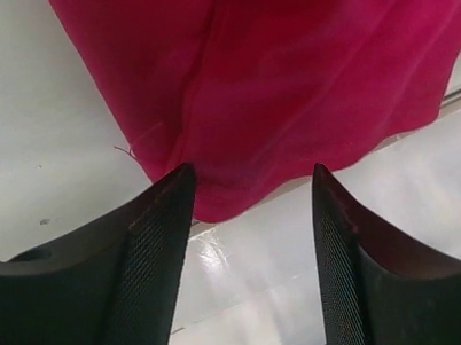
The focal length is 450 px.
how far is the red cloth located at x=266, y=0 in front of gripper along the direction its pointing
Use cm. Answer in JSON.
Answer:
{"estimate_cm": 1.2}
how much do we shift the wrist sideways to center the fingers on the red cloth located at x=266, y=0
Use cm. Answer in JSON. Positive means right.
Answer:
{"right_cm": 0.6}
